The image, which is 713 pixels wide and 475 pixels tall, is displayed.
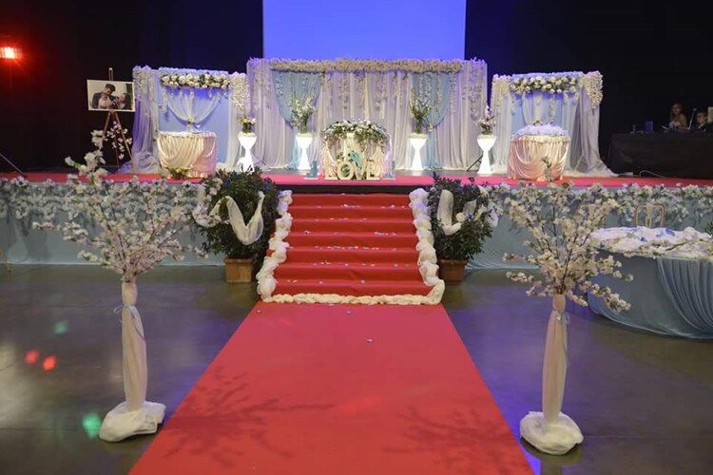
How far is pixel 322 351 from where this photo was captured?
468 centimetres

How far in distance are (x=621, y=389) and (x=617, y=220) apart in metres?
4.14

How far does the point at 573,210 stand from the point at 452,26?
6.19 meters

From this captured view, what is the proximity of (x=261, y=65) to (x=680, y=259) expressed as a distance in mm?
8345

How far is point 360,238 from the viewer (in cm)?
700

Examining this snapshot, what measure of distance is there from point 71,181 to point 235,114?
317 inches

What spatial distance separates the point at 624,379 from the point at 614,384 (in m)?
0.13

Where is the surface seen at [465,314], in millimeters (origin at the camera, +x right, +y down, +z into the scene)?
(1001, 713, 5746)

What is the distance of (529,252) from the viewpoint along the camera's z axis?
25.1ft

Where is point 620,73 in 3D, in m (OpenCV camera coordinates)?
(5.23, -3.25, 12.38)

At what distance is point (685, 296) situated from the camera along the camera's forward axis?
509cm

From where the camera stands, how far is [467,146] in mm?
11656

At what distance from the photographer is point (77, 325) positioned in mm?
5336

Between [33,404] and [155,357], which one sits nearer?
[33,404]

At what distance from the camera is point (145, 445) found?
330 cm

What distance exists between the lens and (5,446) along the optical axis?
10.8ft

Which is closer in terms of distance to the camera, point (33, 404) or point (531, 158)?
point (33, 404)

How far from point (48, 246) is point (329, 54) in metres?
6.80

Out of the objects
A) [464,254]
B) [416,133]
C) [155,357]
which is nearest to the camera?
[155,357]

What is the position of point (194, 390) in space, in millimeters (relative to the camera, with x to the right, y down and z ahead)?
(-1029, 975, 3967)

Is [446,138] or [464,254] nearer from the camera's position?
[464,254]

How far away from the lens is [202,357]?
15.0 ft

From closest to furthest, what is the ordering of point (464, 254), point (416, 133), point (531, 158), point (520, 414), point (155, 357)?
1. point (520, 414)
2. point (155, 357)
3. point (464, 254)
4. point (531, 158)
5. point (416, 133)
